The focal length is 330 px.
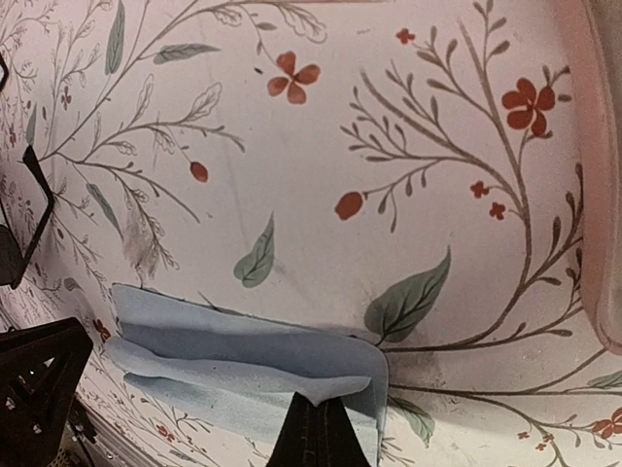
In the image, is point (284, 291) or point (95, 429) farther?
point (95, 429)

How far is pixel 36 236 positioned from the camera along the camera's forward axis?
0.159m

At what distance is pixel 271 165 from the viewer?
0.290 ft

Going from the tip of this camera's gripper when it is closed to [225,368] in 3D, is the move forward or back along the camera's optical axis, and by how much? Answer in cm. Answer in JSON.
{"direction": "forward", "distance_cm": 2.3}

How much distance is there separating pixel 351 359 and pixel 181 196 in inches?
3.00

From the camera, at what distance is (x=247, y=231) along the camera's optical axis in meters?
0.098

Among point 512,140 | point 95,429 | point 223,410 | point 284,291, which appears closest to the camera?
point 512,140

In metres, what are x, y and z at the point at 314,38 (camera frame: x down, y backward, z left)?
(-0.048, -0.074, 0.000)

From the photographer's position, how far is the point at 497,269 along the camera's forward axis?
0.235ft

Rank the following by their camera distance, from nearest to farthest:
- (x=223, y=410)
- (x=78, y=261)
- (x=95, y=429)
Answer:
(x=223, y=410) → (x=78, y=261) → (x=95, y=429)

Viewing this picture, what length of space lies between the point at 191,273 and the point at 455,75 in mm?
103

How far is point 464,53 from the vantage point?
0.201ft

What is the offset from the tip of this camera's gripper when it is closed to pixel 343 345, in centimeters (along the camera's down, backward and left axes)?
(-1.8, -0.2, -0.8)

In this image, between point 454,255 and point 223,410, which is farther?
point 223,410

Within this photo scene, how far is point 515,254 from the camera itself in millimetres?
69

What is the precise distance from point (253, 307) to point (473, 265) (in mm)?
69

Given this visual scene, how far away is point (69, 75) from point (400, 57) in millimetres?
153

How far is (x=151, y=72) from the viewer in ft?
0.319

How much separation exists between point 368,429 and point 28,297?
0.321 m

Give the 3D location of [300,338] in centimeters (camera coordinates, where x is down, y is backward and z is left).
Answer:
(3.3, -10.0, 0.4)

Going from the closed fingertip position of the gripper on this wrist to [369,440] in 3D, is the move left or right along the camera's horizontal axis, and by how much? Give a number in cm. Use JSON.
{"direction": "right", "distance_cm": 1.9}

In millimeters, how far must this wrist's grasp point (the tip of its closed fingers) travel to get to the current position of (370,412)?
20

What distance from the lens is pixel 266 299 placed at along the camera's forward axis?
4.03 inches

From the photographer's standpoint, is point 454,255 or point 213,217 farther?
point 213,217

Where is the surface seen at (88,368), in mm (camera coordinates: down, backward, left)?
(106, -201, 173)

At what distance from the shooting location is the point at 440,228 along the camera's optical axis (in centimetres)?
7.5

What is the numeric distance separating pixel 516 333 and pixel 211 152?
0.331 feet
